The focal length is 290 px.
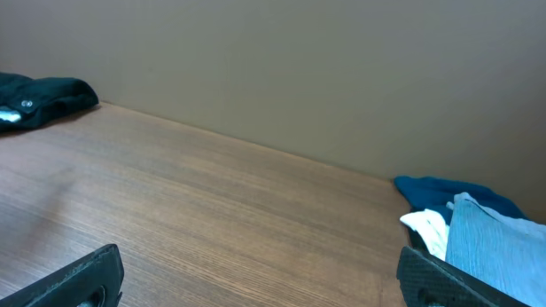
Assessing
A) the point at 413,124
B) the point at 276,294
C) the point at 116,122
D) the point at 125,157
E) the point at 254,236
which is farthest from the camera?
the point at 116,122

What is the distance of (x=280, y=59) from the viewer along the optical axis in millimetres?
571

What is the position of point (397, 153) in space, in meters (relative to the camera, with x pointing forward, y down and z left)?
(0.590, -0.001, -0.253)

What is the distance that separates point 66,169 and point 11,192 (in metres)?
0.078

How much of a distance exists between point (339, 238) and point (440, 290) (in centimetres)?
35.3

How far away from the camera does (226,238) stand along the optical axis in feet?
1.217

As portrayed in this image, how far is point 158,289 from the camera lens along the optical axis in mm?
286

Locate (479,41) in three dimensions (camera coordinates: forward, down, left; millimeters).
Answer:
(479, -185, -341)

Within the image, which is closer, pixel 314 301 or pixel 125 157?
pixel 314 301

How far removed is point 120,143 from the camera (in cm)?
54.7

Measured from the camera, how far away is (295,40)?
55.0cm

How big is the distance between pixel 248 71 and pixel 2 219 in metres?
0.454

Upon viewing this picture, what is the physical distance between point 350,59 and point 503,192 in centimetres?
40.0

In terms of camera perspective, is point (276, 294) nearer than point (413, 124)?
Yes

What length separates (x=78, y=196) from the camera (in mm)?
388

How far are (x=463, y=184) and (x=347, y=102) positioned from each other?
272mm

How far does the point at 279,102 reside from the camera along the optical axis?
60.8 cm

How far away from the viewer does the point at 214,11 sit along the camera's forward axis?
566mm

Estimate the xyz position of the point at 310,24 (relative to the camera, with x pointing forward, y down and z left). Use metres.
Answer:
(0.532, -0.238, -0.069)

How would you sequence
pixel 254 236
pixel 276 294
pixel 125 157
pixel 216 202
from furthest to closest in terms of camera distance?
pixel 125 157, pixel 216 202, pixel 254 236, pixel 276 294

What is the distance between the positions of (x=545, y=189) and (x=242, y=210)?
0.570 metres

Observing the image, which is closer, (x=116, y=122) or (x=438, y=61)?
(x=438, y=61)

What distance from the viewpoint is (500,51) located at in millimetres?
478
